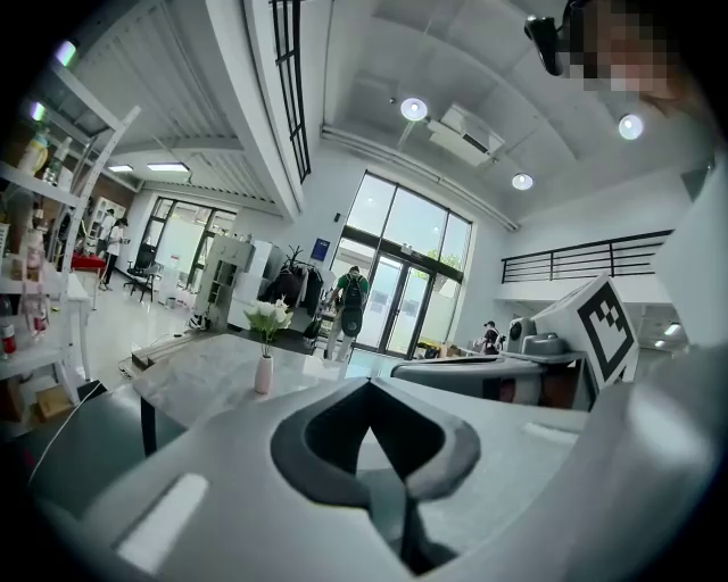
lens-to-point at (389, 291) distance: 425 cm.
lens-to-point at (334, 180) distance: 373 cm.
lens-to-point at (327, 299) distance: 341 cm.
